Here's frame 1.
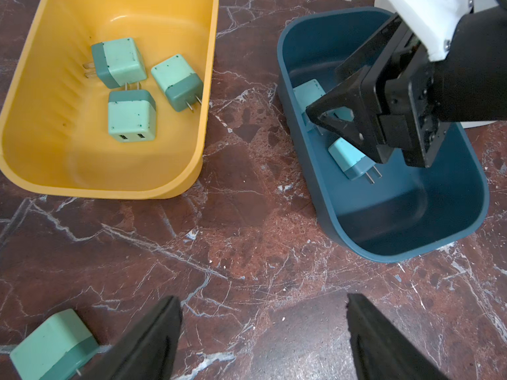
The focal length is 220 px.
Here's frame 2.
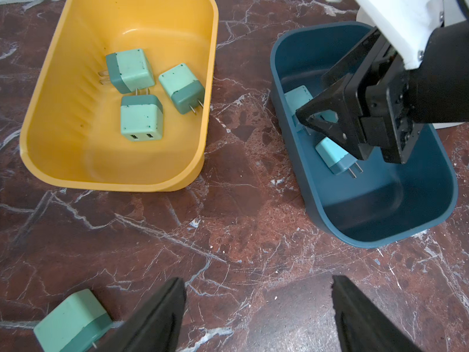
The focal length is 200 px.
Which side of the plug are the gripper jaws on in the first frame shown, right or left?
right
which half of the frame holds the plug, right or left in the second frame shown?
left
